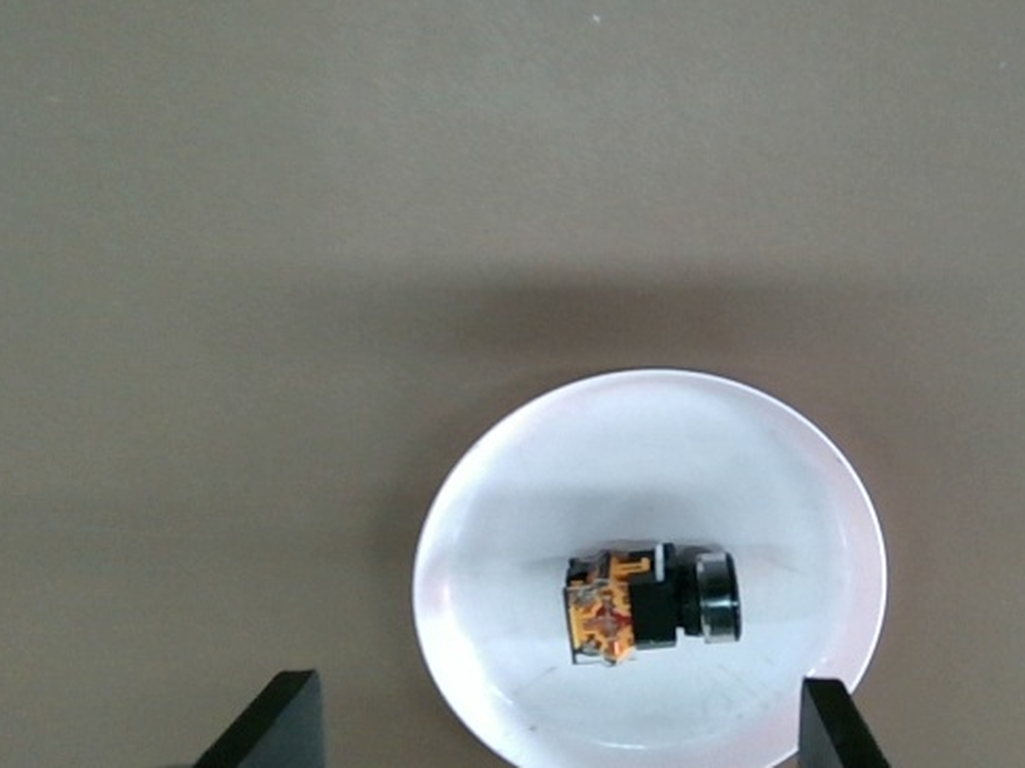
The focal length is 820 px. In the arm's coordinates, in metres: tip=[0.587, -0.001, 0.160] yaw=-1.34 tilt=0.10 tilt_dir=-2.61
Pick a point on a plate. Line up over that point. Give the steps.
Plate: at (638, 455)
Spot straight below the gripper: (578, 466)
Gap right in the image ≈ 0.024 m
Gap up in the image ≈ 0.005 m
Image right, in the arm's axes = (cos(yaw), sin(yaw)) = (cos(-1.34), sin(-1.34)) = (0.229, -0.973)
Image up, in the arm's axes = (-sin(yaw), cos(yaw)) = (0.973, 0.229)
Move = gap right × image right + gap up × image up = 0.024 × (0.229, -0.973) + 0.005 × (0.973, 0.229) = (0.010, -0.022) m
Target = tip + move = (0.587, -0.001) + (0.010, -0.022) = (0.597, -0.023) m
Length of the move = √(0.010² + (-0.022)²) = 0.024 m
Lined up before the move (within 0.02 m)? 0.024 ≥ 0.02, so no
